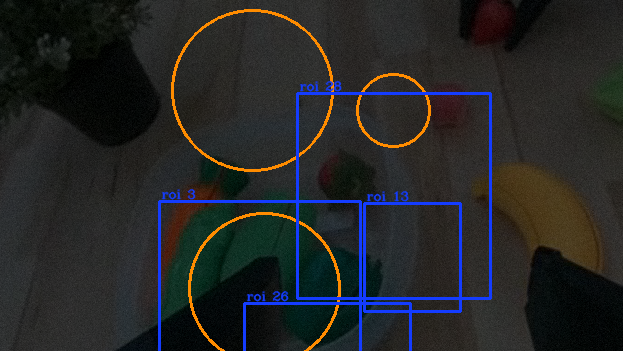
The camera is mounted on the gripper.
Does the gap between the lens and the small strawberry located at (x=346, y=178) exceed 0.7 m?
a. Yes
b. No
b
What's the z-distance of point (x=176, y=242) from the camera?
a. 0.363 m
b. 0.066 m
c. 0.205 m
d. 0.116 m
a
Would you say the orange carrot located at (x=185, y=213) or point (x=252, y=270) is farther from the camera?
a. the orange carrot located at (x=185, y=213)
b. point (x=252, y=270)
a
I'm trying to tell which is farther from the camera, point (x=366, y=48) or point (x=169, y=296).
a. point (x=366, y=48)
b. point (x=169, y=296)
a
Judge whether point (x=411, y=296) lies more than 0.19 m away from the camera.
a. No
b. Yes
b
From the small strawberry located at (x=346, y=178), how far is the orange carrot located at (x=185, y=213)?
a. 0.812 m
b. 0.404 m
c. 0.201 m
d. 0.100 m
d
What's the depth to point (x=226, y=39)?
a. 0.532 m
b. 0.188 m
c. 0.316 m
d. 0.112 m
a
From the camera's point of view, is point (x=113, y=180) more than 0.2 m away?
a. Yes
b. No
a
